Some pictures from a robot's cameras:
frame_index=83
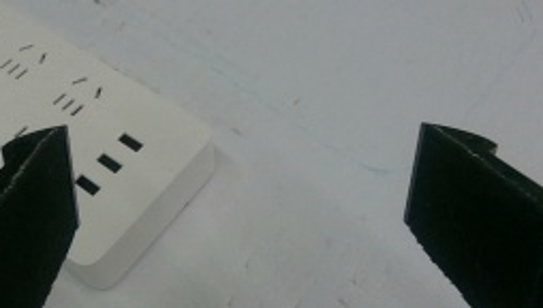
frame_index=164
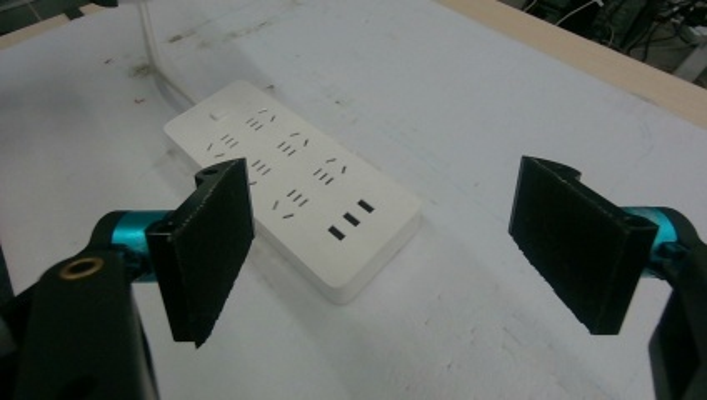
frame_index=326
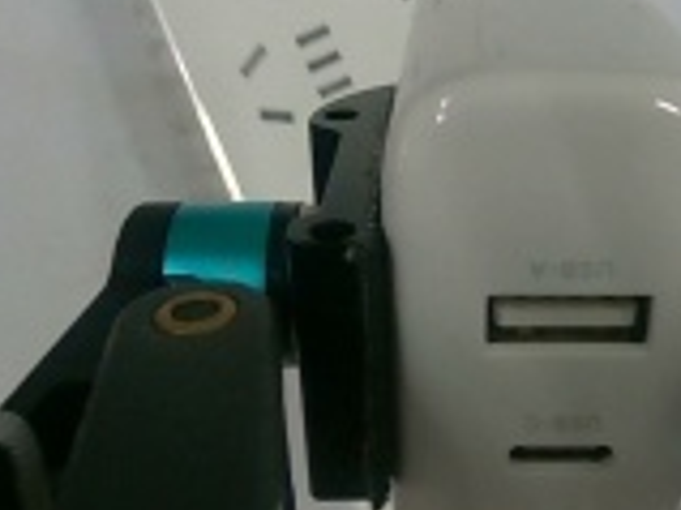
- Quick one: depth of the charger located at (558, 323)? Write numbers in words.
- nine centimetres
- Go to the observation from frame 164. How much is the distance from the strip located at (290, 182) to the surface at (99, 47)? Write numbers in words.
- thirty-six centimetres
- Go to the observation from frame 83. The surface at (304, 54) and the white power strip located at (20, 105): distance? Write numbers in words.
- sixteen centimetres
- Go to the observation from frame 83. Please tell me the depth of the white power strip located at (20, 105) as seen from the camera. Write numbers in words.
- twenty-one centimetres
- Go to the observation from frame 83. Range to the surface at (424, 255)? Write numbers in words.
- twenty-two centimetres
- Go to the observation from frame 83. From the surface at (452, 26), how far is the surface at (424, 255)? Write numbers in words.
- sixteen centimetres
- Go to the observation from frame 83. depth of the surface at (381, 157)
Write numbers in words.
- twenty-five centimetres
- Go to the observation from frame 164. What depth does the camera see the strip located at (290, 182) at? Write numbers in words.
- twenty-six centimetres
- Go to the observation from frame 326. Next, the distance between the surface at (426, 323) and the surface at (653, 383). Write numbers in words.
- two centimetres
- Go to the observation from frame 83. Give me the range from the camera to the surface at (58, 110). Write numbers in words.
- twenty-one centimetres
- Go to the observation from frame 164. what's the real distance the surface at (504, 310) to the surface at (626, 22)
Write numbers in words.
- one hundred sixty-nine centimetres
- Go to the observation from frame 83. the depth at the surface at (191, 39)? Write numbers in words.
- twenty-nine centimetres
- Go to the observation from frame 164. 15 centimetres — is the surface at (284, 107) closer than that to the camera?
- nope
